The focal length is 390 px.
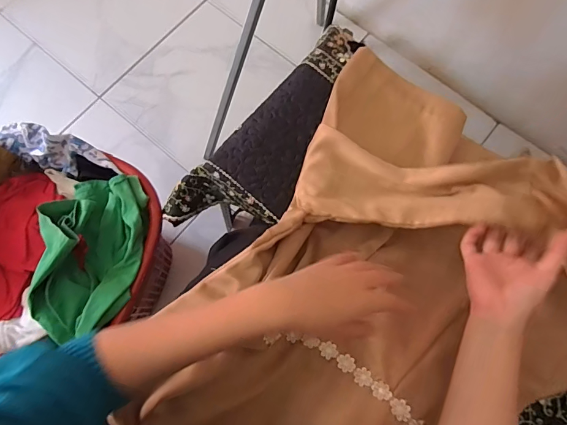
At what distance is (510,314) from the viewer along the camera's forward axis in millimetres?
433

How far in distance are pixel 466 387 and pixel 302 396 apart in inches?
7.17

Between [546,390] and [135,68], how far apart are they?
132.4cm

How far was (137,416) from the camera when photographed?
429 mm

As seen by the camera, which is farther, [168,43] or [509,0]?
[168,43]

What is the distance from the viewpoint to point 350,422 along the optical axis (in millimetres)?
462

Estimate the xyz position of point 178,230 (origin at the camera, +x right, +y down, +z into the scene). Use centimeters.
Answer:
(-30.3, 5.2, 110.4)

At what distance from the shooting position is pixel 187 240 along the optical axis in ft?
3.657

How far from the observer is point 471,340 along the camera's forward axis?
0.442 m

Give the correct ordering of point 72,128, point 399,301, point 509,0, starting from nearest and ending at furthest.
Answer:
point 399,301
point 509,0
point 72,128

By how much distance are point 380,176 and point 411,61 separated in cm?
90.6

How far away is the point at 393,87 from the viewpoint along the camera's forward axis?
2.177 feet

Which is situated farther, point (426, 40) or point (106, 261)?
point (426, 40)

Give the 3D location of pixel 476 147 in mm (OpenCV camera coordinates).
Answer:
(300, -101, 643)

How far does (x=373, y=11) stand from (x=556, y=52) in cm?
50.9

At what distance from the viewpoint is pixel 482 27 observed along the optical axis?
1.097 metres

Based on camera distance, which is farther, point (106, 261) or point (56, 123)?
point (56, 123)

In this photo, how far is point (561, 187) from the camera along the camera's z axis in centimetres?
51.7

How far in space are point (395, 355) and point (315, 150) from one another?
11.86 inches

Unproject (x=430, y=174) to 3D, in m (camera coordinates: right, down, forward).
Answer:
(0.199, -0.053, 0.558)

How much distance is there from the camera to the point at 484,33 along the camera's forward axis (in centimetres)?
110.0

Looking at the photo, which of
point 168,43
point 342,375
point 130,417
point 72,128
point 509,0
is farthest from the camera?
point 168,43

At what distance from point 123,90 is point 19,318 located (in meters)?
0.791
